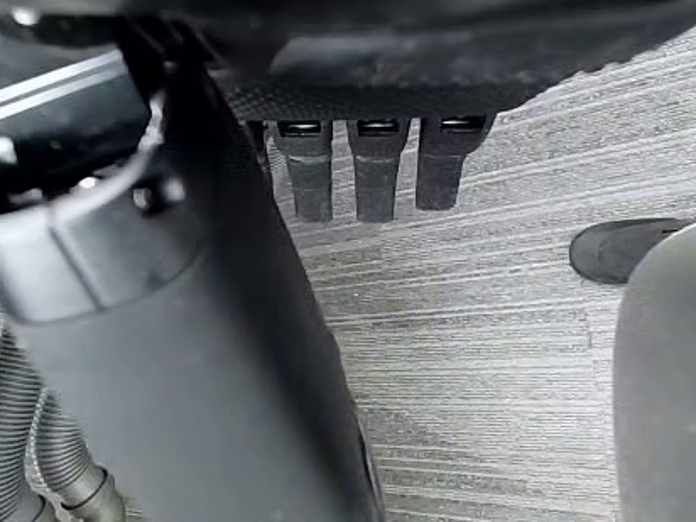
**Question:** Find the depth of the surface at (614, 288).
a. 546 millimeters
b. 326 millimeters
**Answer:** a

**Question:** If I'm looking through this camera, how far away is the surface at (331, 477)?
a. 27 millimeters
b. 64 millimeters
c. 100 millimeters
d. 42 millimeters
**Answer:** b

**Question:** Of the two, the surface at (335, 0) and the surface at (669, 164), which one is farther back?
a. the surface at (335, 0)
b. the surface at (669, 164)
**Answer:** b

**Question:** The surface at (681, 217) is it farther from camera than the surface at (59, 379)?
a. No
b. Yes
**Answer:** b

